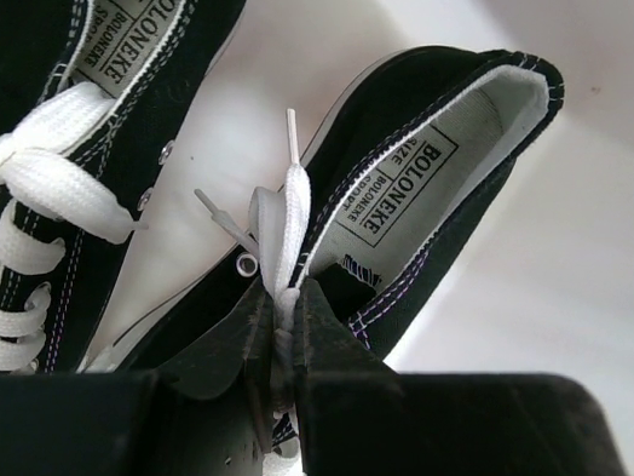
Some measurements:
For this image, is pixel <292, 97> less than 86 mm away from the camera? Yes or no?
No.
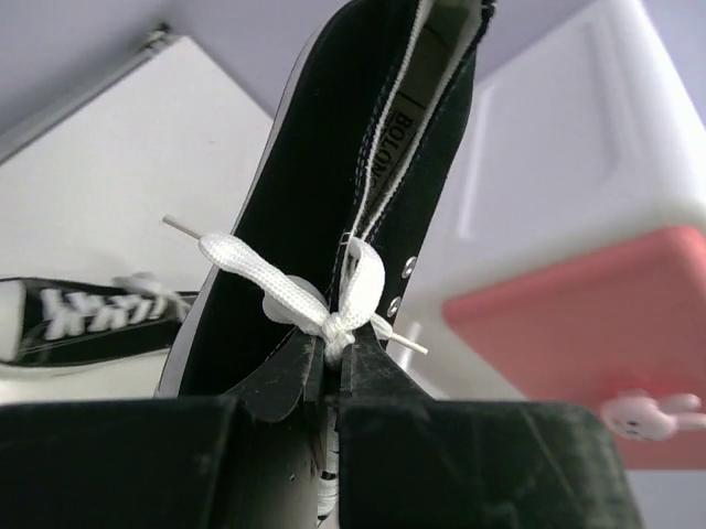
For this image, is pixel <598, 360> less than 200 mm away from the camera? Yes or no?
No.
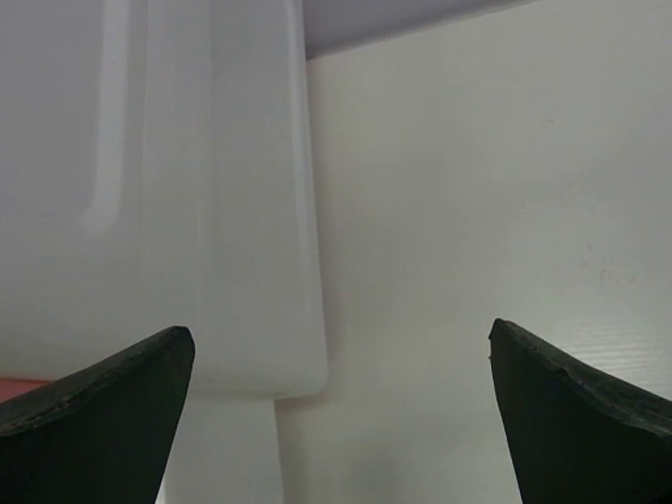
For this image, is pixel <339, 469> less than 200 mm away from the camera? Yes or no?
No.
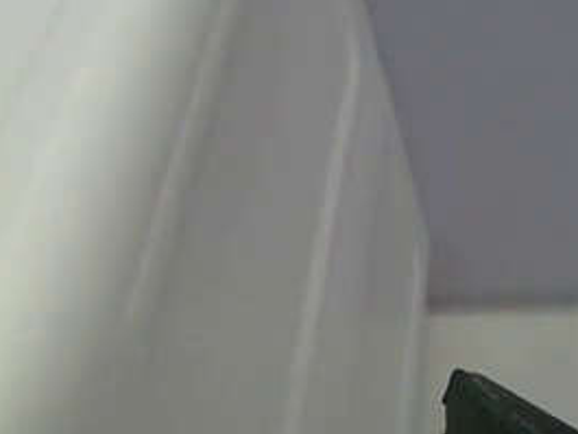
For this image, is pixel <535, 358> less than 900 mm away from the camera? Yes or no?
Yes.
